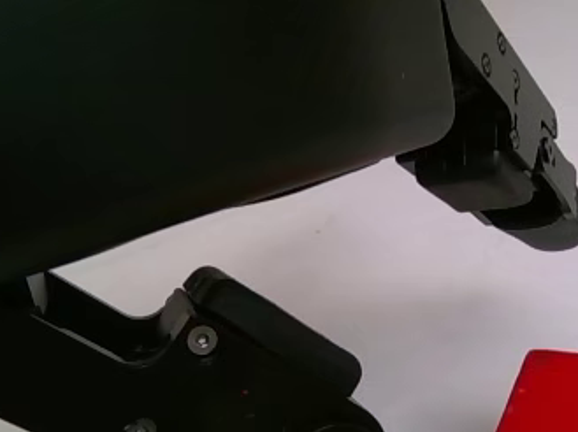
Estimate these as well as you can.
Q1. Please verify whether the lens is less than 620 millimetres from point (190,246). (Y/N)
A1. Y

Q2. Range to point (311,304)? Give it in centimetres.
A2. About 27.8 centimetres.

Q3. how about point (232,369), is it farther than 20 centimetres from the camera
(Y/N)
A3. N

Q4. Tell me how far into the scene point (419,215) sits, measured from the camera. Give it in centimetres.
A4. It's 30.8 centimetres away.

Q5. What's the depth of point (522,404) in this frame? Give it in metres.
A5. 0.141 metres or so.

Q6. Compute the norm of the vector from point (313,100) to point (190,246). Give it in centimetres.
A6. About 29.4 centimetres, straight-line.

